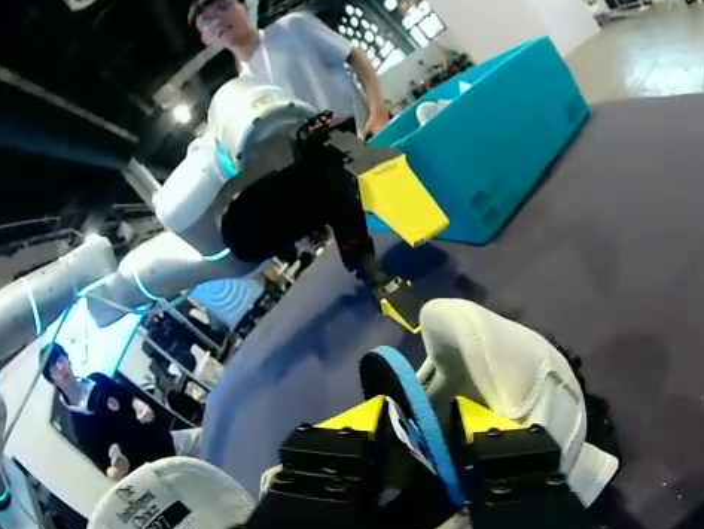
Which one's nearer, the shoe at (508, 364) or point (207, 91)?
shoe at (508, 364)
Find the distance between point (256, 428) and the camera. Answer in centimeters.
42.8
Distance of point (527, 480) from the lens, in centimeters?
5.7
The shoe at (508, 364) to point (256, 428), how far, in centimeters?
45.2
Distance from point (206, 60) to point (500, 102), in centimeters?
705.9
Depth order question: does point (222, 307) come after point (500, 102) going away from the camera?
yes
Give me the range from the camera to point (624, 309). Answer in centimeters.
14.0
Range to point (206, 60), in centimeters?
499.6
